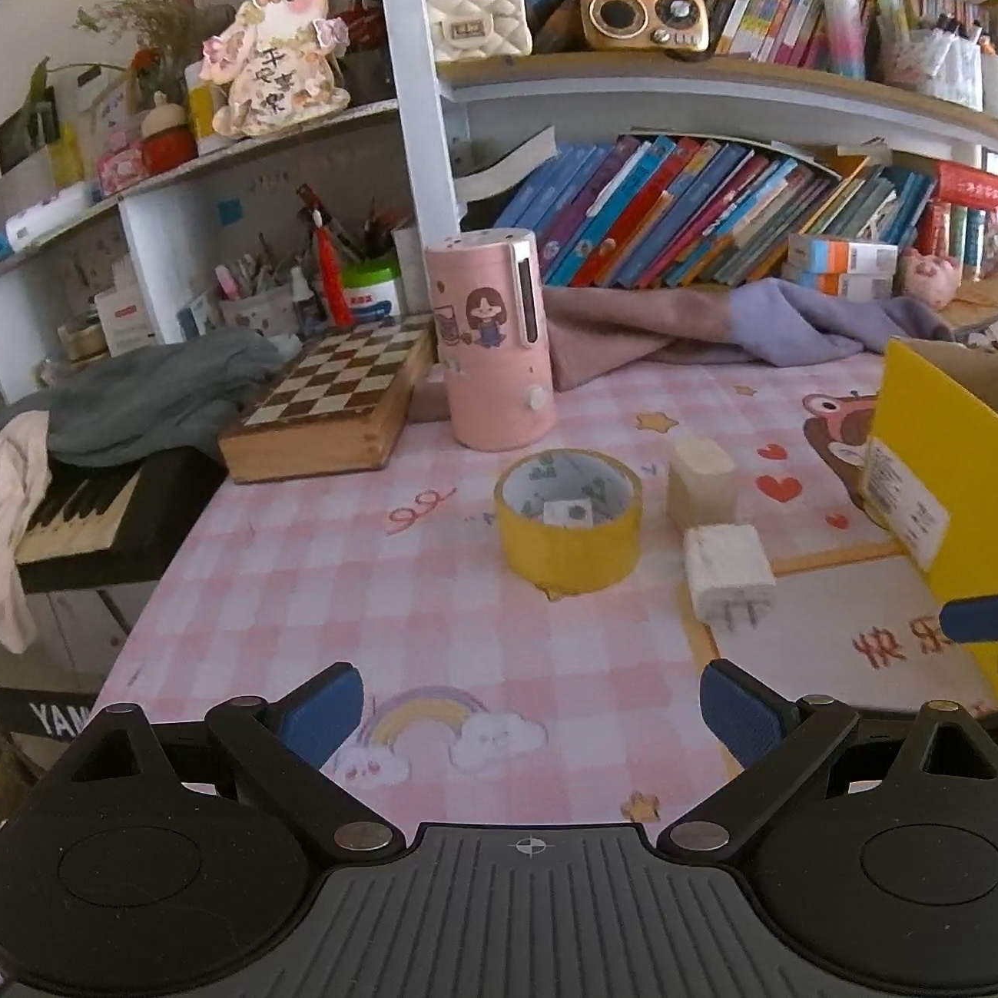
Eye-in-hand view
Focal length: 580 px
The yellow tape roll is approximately 8.2 cm in width.
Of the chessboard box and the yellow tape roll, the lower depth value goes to the yellow tape roll.
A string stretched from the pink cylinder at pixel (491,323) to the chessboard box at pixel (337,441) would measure 15.4 cm.
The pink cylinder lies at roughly 39.3 cm from the camera.
